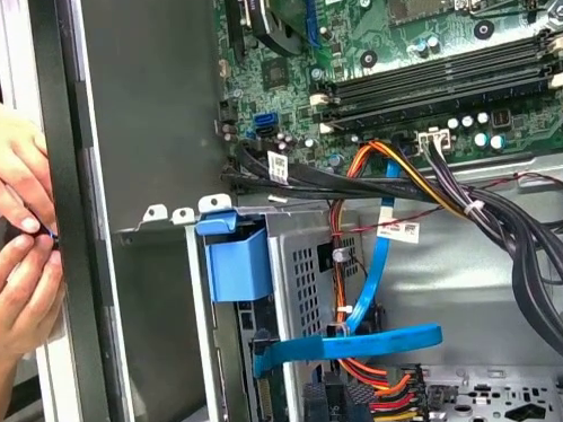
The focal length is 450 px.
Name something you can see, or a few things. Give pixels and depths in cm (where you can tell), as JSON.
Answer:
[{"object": "blue cable", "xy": [374, 344]}, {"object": "disk", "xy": [230, 277], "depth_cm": 19.8}]

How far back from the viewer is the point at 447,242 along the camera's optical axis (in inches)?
12.07

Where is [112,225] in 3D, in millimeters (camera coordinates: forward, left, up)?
(220, 81, -7)

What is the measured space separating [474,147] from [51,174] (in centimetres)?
24.1

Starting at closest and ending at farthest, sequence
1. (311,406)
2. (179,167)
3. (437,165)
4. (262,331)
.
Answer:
(311,406) < (262,331) < (437,165) < (179,167)

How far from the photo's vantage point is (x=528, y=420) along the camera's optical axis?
232 millimetres

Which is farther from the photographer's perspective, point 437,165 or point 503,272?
point 503,272

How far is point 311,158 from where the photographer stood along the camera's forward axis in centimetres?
32.8

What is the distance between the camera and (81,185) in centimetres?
21.7

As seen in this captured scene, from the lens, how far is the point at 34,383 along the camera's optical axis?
0.859 meters

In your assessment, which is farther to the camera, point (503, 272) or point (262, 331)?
point (503, 272)

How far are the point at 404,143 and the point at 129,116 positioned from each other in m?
0.164

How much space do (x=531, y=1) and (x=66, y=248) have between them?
0.950 feet

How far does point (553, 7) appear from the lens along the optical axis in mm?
260

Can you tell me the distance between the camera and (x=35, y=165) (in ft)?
1.416

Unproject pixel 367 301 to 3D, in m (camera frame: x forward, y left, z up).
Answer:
(0.261, -0.051, -0.054)

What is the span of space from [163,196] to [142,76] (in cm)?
7.1

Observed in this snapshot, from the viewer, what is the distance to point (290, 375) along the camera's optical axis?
7.80 inches
